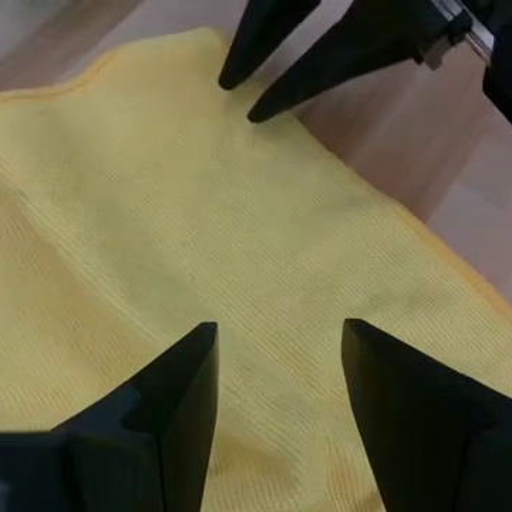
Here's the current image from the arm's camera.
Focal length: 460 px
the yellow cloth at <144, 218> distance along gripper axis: 9.2 centimeters
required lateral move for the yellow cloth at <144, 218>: left
